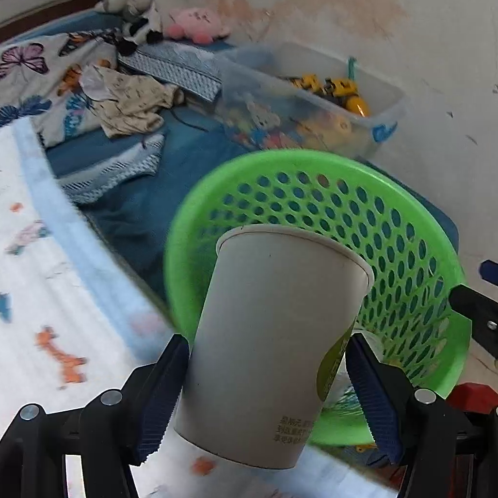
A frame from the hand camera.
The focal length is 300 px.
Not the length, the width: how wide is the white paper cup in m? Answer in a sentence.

From the image, the width of the white paper cup is estimated at 0.052 m.

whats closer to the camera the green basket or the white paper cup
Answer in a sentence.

Between the green basket and the white paper cup, the one more in the foreground is the white paper cup.

